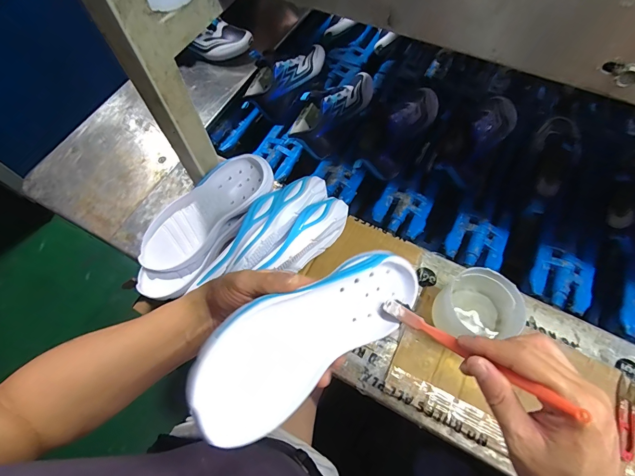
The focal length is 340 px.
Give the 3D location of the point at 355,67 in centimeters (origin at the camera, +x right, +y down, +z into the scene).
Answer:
(9.0, -40.0, 79.7)

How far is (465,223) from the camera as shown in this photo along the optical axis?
1.954 feet

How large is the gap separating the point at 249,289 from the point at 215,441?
12.2cm

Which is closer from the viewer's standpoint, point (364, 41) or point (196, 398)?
point (196, 398)

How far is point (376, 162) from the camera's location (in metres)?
0.630

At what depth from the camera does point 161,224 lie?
531 millimetres

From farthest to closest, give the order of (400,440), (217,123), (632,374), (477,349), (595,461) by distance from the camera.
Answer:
1. (400,440)
2. (217,123)
3. (632,374)
4. (477,349)
5. (595,461)

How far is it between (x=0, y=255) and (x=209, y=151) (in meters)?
1.399

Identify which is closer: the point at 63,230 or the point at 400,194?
the point at 400,194

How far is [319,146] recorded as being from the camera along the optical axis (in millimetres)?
671

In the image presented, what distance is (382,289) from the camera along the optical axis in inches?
13.77

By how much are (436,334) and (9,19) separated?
1496 mm

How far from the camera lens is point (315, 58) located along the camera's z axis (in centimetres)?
74.9

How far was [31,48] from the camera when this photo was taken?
1.149 m

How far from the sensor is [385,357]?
1.563 ft

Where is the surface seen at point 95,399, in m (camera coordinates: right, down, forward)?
(-0.219, 0.159, 0.336)

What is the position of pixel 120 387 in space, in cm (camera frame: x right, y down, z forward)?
(-19.9, 15.1, 34.3)

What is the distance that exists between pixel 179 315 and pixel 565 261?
0.591 meters

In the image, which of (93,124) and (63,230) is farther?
(63,230)

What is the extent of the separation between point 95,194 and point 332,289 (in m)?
0.515

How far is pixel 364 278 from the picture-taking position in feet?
1.112

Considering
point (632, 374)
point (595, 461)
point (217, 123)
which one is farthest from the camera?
point (217, 123)

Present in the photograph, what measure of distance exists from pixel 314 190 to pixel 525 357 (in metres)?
0.339
